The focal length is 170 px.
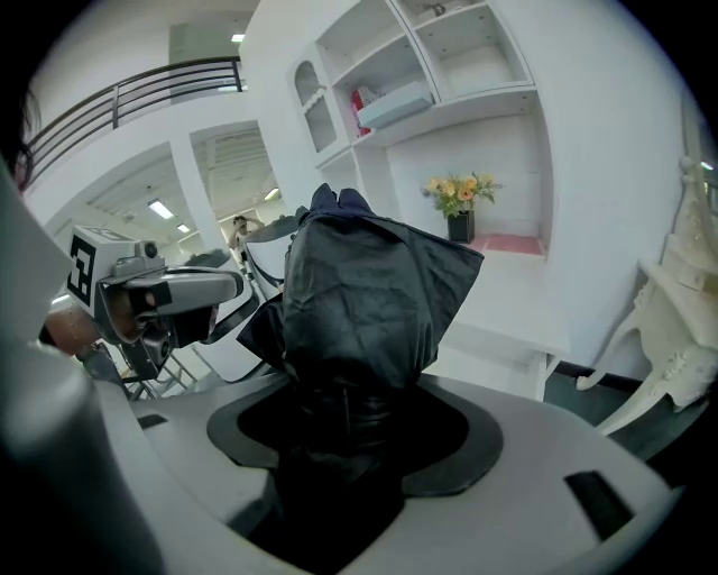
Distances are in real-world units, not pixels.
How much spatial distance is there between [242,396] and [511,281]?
1.796ft

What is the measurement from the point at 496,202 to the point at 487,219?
0.268 ft

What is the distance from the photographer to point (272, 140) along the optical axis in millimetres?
1260

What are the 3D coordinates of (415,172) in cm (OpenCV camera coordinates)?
(27.6, -56.4, 70.9)

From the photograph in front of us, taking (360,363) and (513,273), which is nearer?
(360,363)

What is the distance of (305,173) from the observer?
1.212m

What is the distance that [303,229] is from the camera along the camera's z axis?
0.291 feet

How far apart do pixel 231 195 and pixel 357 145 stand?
4775mm

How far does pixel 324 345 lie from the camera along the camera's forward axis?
0.086 metres

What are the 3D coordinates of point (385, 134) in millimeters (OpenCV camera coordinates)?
(107, -625, 544)

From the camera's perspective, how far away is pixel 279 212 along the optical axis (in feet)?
16.555

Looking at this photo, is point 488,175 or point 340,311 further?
point 488,175

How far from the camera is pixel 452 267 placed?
9.4 centimetres

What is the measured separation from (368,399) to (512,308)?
385 millimetres

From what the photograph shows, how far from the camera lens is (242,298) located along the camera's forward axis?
39.95 inches

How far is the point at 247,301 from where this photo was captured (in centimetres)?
104.0

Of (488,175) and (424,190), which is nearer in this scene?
(488,175)

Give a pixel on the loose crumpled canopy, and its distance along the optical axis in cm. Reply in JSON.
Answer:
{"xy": [362, 285], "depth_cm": 8.9}
